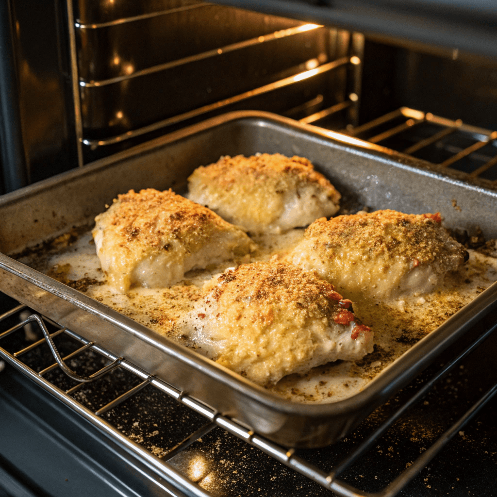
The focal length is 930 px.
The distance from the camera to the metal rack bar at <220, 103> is 784 millimetres.
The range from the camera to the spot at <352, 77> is 876 millimetres.
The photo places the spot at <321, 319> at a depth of 568 millimetres.
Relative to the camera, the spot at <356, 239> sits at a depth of 638 millimetres.
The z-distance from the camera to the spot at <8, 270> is 571 millimetres.
